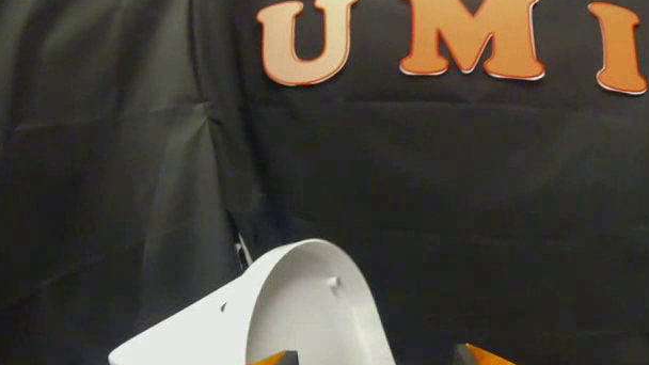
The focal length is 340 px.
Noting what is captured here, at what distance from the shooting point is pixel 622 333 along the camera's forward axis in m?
0.78

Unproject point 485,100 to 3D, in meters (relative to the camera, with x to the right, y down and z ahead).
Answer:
(0.464, -0.289, 0.915)

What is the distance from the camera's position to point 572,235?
85.4cm

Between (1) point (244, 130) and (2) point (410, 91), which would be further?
(1) point (244, 130)

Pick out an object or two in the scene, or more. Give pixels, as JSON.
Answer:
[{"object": "tank", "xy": [179, 342]}, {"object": "toilet lid", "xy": [318, 331]}]

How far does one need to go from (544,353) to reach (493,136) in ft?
3.14

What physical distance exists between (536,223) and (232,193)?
109.8cm

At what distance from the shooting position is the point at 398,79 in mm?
1017

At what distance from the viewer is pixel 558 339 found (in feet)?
2.97

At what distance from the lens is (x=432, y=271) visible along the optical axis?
3.554ft

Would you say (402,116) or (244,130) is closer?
(402,116)

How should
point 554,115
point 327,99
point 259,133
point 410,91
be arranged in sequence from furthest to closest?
point 259,133 > point 327,99 > point 410,91 > point 554,115

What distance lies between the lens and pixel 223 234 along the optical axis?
125.1cm

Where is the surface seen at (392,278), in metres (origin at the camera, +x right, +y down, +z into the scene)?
(0.234, 0.388, 1.157)

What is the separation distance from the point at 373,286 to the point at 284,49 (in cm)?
105.1

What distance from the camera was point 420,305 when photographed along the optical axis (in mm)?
1127

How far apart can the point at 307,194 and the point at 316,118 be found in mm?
313

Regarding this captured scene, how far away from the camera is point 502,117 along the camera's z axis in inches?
35.49
